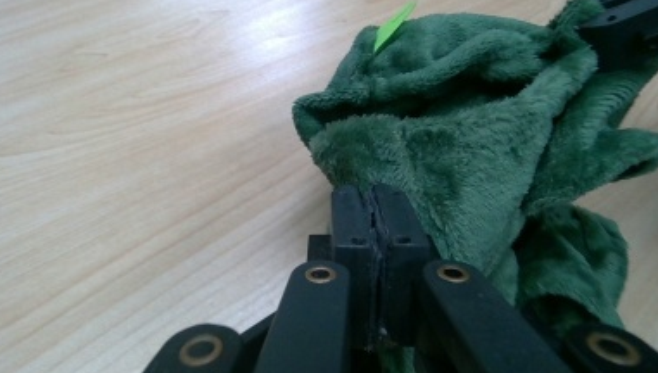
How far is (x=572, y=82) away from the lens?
0.13m

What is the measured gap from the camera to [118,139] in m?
0.23

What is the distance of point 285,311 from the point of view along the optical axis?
62mm

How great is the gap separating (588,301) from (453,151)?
0.280 feet

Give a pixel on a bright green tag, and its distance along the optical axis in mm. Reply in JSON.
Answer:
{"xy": [392, 26], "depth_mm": 161}

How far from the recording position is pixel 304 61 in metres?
0.28

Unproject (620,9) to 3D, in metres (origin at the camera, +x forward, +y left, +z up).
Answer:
(0.141, -0.109, 0.066)

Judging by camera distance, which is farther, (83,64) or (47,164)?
(83,64)

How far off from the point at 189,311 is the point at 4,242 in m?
0.10

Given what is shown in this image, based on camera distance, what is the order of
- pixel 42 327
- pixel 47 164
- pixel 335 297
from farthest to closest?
pixel 47 164, pixel 42 327, pixel 335 297

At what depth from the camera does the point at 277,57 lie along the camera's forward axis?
281 mm

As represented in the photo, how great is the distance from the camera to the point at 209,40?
0.29m

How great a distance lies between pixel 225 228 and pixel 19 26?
23.6cm

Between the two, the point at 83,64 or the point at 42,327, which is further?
the point at 83,64

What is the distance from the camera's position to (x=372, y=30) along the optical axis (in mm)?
164

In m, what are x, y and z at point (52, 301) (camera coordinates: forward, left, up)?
(0.175, 0.132, -0.055)

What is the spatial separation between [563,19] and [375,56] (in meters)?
0.07

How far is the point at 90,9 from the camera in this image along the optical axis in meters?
0.29
